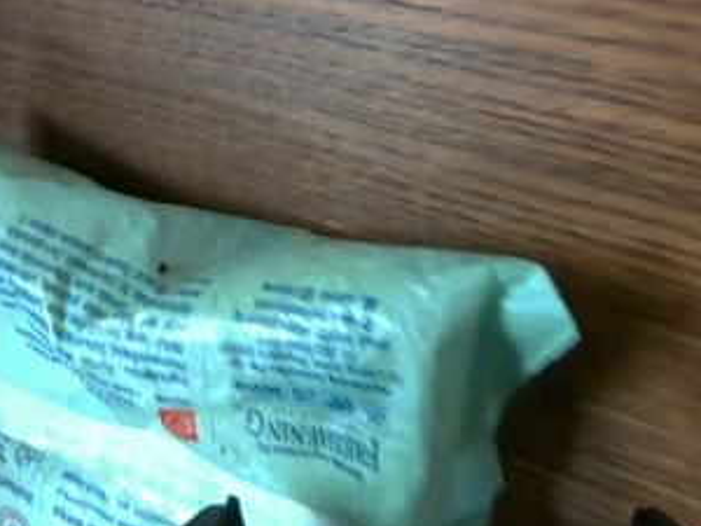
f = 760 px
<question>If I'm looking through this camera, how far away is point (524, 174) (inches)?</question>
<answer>About 4.1 inches</answer>
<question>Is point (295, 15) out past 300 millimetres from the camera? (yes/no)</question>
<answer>No</answer>
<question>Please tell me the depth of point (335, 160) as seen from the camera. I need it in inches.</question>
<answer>About 4.7 inches</answer>
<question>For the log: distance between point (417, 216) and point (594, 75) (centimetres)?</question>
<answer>About 3.3 centimetres</answer>
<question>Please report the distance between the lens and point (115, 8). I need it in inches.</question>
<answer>About 5.3 inches</answer>
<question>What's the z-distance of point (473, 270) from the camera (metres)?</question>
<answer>About 0.092 metres</answer>
